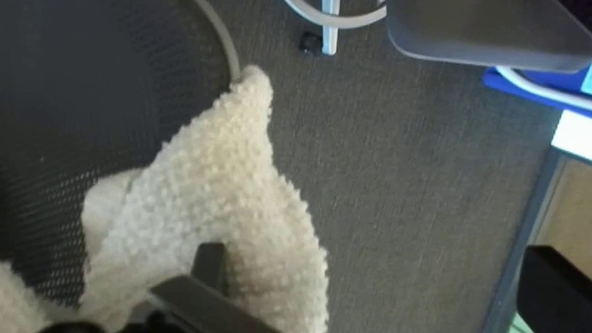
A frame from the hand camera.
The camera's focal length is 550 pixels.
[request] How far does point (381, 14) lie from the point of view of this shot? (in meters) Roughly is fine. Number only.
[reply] 1.4
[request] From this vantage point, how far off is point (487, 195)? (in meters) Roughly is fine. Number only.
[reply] 2.1
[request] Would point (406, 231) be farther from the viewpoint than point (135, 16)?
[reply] yep
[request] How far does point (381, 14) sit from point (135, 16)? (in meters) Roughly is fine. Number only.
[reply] 1.3
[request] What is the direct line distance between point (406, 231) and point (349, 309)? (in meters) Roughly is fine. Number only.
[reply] 0.3
